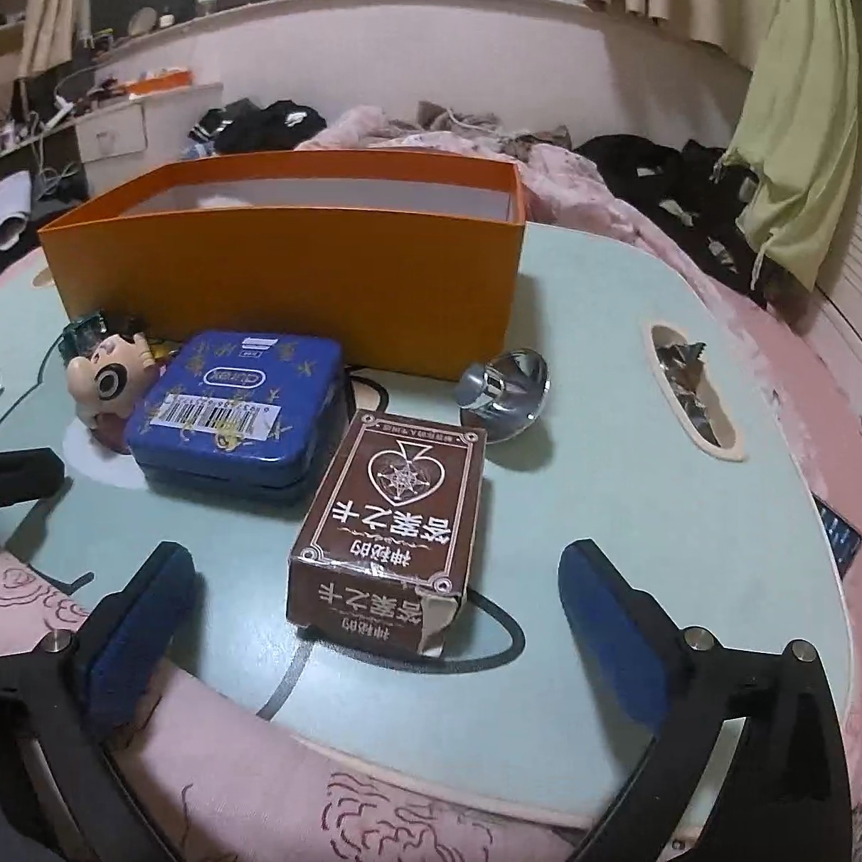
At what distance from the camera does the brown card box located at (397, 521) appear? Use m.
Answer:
It's about 0.102 meters away.
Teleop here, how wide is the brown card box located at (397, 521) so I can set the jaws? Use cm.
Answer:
4.0 centimeters, roughly.
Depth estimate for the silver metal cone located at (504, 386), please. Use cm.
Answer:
Roughly 13.7 centimeters from the viewpoint.
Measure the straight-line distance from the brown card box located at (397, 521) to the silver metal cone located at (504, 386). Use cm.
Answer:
Close to 6.1 centimeters.
